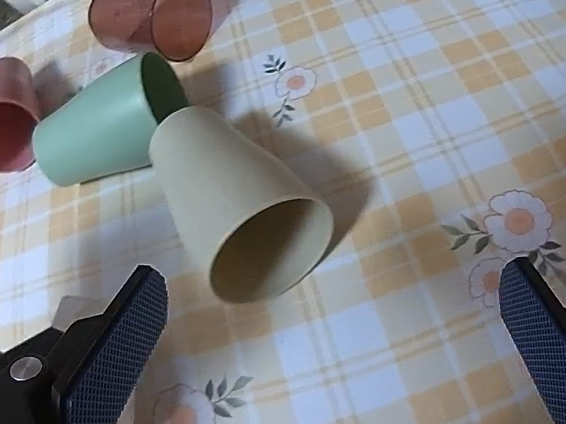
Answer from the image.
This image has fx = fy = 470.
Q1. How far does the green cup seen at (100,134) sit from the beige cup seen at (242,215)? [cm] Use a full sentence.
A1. The beige cup seen at (242,215) and the green cup seen at (100,134) are 13.5 cm apart.

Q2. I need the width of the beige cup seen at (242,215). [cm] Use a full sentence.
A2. From the image, the width of the beige cup seen at (242,215) is estimated at 6.2 cm.

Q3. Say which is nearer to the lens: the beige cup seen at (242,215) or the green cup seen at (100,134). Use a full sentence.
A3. From the camera's viewpoint, the closer of the beige cup seen at (242,215) and the green cup seen at (100,134) is the beige cup.

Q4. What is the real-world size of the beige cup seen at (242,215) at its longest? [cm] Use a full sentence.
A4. In the real world, the longest dimension of the beige cup seen at (242,215) is about 11.8 cm.

